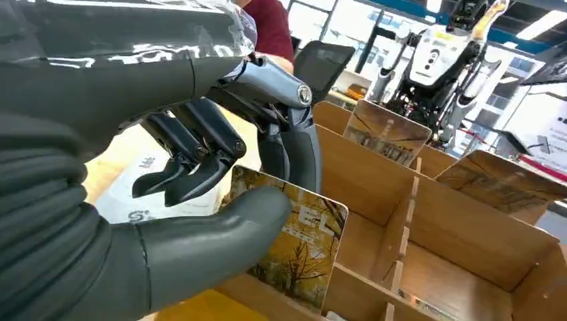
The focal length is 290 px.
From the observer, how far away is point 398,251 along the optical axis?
0.155 m

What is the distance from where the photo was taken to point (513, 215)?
188 millimetres

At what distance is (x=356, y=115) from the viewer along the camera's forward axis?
0.652 ft

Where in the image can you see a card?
[299, 242]

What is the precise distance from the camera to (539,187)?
0.158 meters

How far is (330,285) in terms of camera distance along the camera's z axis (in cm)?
13.8

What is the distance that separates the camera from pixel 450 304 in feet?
0.586

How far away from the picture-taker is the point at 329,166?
0.716 feet
